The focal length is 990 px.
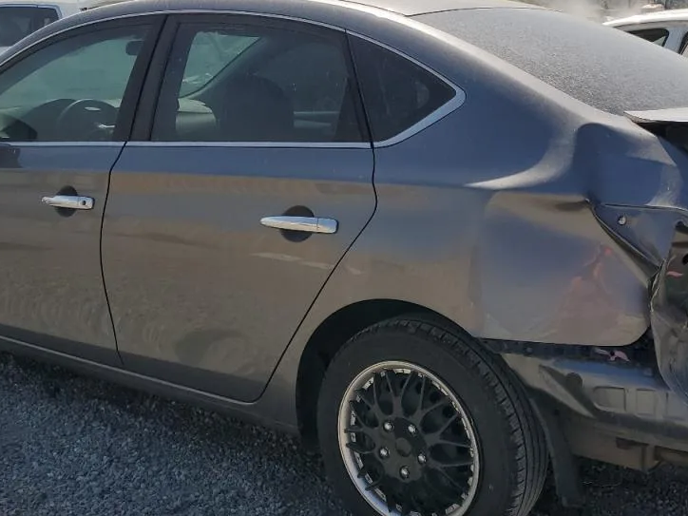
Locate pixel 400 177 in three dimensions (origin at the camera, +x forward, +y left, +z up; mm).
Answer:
(2883, -165, 236)

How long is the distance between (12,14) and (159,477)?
8400mm

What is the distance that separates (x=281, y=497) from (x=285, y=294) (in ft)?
2.58

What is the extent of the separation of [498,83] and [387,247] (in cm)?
58

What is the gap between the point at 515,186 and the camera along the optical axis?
2.68 meters

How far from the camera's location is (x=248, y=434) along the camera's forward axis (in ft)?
13.0

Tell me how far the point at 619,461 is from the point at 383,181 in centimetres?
104

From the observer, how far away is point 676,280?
262 cm

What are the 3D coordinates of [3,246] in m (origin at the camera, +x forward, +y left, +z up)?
(3.98, 1.36, 0.05)

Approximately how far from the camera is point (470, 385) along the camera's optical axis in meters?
2.79

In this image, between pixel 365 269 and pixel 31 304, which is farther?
pixel 31 304

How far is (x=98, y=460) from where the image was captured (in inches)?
148

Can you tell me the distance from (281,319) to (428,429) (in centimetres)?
60

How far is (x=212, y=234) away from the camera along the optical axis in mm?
3277

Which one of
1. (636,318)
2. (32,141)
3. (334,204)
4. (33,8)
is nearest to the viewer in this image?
(636,318)

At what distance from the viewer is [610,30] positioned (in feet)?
12.4

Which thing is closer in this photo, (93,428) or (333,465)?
(333,465)

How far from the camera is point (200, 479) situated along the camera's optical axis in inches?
142

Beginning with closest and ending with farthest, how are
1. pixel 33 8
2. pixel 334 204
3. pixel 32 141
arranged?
1. pixel 334 204
2. pixel 32 141
3. pixel 33 8

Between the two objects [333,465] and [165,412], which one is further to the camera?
[165,412]

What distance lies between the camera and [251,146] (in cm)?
326

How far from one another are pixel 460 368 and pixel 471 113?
732mm

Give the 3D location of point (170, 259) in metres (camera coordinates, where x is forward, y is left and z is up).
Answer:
(3.41, 0.60, -0.01)
